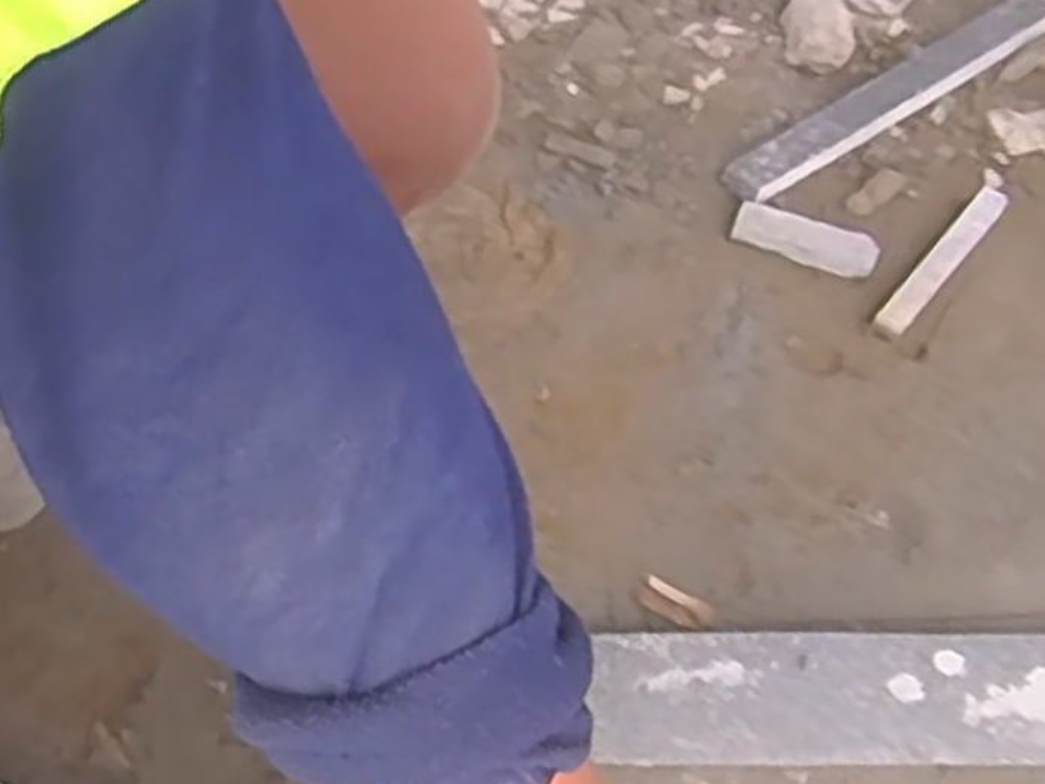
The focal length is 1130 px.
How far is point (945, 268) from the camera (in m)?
0.734
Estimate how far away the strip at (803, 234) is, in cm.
75.3
